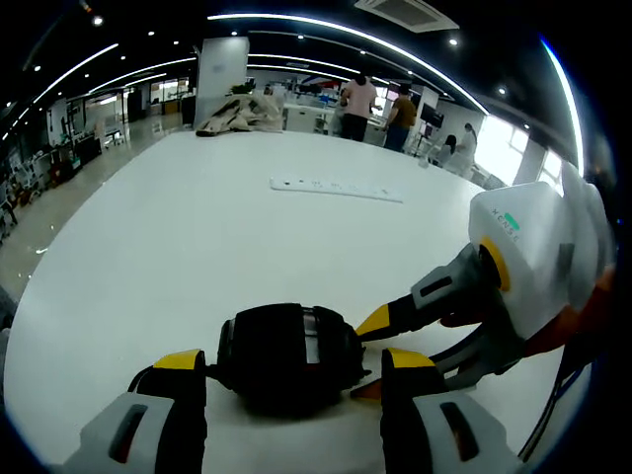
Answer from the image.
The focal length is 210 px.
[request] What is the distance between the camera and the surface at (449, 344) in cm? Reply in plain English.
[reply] 18.4cm.
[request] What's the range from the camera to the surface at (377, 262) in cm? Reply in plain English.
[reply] Around 26.8cm.
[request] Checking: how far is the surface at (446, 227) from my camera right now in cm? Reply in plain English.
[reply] Around 39.6cm.
